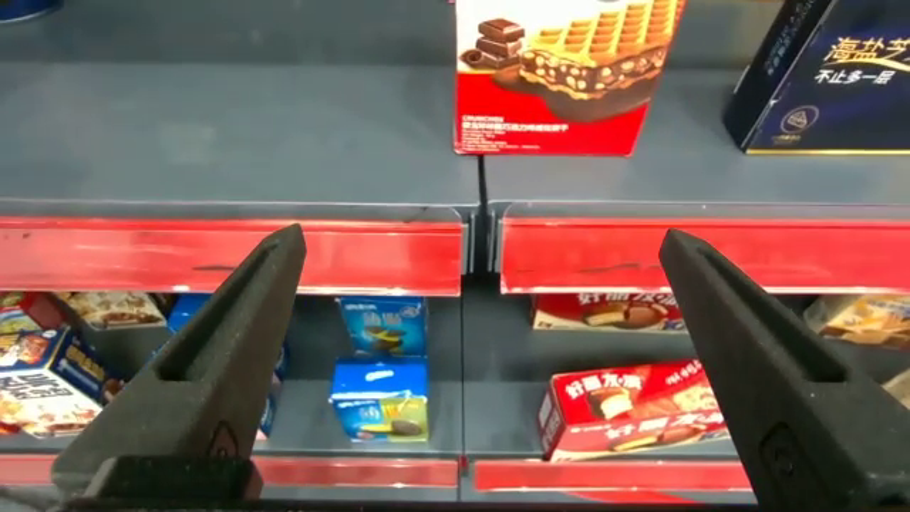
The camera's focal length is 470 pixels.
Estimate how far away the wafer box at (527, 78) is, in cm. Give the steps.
Real size ≈ 8.8 cm
Edge pixels: (458, 78), (657, 78)
Size in the image = 657 - 458 = 199 px
Depth = focal length × real size / size in the image = 470 × 8.8 / 199 = 20.8 cm
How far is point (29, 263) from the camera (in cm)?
22.5
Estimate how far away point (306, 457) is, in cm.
50.7
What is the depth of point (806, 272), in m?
0.222
